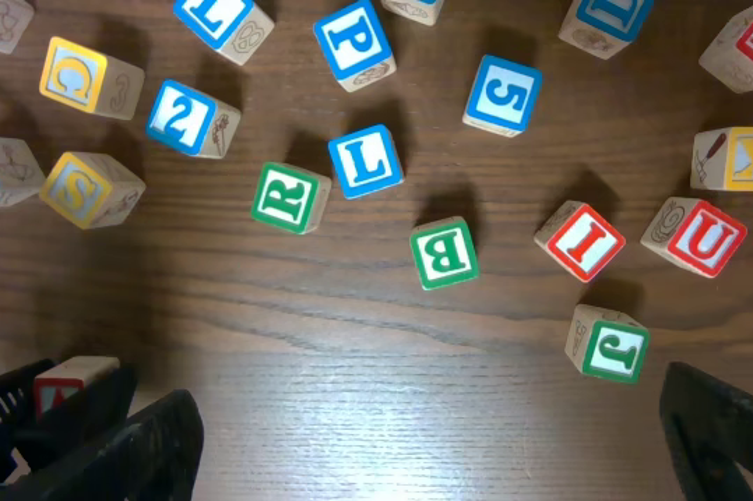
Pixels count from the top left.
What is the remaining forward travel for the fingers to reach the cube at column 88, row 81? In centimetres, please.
Roughly 16.4 cm.
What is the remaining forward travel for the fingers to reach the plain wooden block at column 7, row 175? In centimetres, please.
Roughly 15.9 cm.
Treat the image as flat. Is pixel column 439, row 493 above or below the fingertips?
Below.
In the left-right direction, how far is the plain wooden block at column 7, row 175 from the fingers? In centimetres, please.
Left 21.7 cm.
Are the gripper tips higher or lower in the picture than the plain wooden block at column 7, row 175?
Lower.
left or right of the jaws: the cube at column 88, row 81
Left.
